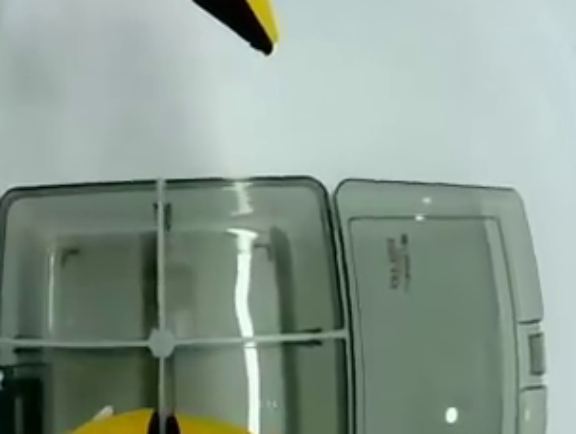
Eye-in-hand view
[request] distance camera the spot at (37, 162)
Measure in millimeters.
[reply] Looks like 163 mm.
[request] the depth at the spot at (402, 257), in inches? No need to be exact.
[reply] Roughly 6 in.
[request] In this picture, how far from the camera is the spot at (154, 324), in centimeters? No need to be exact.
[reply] That's 15 cm.
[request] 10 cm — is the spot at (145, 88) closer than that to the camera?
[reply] No
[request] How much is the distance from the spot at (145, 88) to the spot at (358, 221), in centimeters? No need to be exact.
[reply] Roughly 12 cm.
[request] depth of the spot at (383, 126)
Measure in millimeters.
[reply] About 216 mm from the camera.
